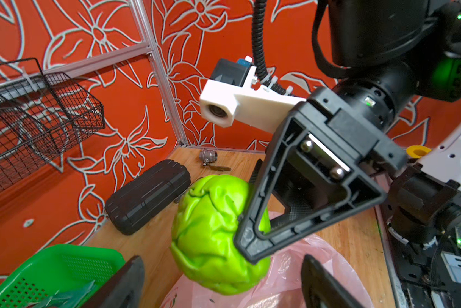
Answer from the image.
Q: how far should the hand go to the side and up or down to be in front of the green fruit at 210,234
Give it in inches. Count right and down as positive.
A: -0.2, -0.3
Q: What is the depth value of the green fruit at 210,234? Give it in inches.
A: 4.0
